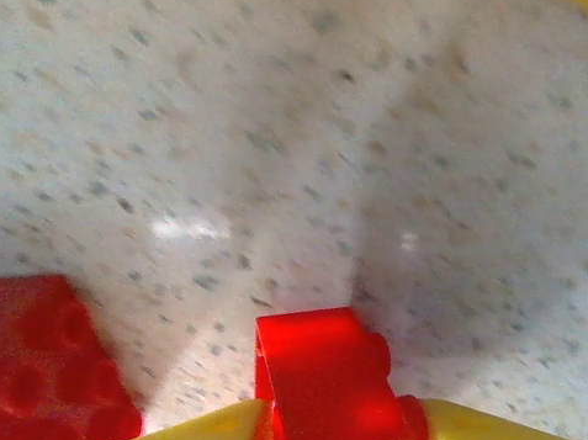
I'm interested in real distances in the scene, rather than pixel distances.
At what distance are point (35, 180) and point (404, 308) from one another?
7.4 centimetres

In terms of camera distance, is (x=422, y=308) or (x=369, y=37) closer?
(x=369, y=37)

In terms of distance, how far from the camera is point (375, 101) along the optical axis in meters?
0.076

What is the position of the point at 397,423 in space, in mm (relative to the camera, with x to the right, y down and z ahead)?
(17, 34, 78)

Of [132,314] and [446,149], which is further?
[132,314]

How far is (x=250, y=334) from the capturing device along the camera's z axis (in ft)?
0.341

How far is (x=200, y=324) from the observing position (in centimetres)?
10.5

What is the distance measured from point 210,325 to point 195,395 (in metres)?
0.023

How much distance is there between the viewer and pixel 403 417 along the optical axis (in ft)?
0.259

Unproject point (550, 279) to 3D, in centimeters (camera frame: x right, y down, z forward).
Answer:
(4.8, 1.1, 8.5)

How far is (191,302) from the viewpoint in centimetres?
10.2

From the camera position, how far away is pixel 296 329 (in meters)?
0.093

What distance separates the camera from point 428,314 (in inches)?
3.70

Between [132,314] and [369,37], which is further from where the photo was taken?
[132,314]

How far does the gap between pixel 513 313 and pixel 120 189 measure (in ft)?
0.257

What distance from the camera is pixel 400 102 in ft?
0.246

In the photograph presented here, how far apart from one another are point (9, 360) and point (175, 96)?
0.055m
